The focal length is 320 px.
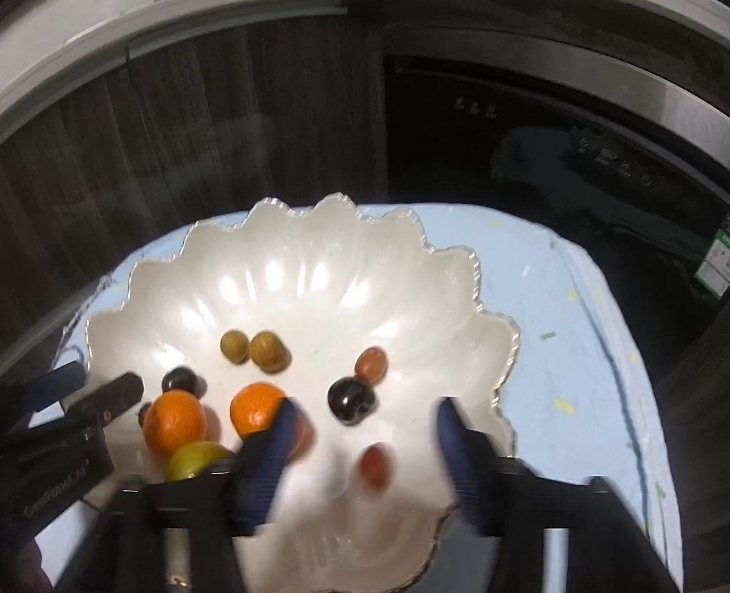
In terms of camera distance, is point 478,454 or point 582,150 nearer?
point 478,454

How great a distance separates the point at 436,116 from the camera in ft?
1.437

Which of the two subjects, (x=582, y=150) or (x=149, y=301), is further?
(x=582, y=150)

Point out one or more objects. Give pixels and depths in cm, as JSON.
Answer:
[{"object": "blurred red fruit", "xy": [374, 467], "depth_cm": 15.5}, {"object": "white scalloped bowl", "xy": [309, 271], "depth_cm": 26.0}, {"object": "yellow-green fruit", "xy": [197, 457], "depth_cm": 12.7}, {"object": "black built-in appliance", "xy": [570, 140], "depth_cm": 28.1}]

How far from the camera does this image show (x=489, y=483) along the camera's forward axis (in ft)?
0.216

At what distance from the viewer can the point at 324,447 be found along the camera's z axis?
0.574ft

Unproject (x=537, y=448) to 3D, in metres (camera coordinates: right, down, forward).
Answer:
(0.108, 0.093, 0.163)

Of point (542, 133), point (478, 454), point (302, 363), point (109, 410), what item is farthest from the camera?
point (542, 133)

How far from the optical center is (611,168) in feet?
0.828

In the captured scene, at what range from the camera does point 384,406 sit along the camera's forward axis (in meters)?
0.192

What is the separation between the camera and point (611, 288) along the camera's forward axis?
323mm

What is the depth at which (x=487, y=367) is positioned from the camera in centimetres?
15.2

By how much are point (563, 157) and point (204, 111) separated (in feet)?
1.636

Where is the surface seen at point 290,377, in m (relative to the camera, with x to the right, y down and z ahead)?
(-0.052, 0.055, 0.212)

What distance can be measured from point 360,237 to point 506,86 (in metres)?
0.292

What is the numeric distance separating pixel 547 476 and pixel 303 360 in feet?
0.599

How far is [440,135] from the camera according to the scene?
0.454 metres

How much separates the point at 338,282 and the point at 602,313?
0.757 ft
